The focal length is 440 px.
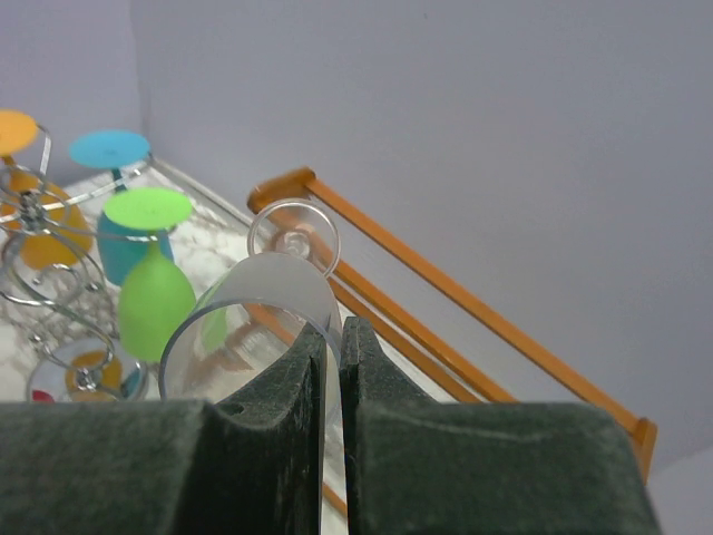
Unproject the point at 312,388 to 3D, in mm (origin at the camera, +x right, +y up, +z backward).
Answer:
(-9, -23, -86)

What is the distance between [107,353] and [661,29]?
0.765 m

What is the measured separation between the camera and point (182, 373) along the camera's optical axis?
0.148 m

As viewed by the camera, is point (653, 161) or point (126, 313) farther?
point (653, 161)

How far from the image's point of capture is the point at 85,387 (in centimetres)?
58.6

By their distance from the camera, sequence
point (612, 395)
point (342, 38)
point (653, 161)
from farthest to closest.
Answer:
point (612, 395) → point (342, 38) → point (653, 161)

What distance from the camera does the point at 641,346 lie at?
609 mm

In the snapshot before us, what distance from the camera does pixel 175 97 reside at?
0.878m

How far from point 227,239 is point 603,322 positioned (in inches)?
26.59

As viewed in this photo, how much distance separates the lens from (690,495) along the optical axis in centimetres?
61.0

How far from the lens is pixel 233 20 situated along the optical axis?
0.708m

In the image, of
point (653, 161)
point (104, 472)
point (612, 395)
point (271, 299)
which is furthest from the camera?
point (612, 395)

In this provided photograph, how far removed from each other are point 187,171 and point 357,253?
592 mm

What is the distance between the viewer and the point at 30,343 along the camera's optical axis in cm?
62.8

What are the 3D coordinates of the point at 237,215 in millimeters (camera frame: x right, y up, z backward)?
(-257, 114, -932)

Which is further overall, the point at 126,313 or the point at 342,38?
the point at 342,38

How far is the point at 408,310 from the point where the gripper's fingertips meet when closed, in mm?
412

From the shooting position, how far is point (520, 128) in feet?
1.814

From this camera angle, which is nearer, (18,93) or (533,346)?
(533,346)

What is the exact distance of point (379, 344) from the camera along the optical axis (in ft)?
0.372

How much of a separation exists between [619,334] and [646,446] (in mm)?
241

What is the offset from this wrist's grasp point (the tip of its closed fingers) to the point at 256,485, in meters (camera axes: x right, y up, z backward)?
(-0.004, -0.004, 0.105)

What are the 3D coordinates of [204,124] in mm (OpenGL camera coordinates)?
(-308, 290, -871)

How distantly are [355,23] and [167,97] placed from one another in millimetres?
483

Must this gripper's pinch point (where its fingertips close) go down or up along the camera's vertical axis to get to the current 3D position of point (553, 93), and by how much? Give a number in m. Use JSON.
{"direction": "up", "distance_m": 0.226}

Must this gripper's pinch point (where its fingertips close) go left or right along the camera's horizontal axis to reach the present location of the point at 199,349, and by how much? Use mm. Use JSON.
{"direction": "left", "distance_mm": 50}

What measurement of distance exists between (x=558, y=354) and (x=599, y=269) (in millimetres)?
172
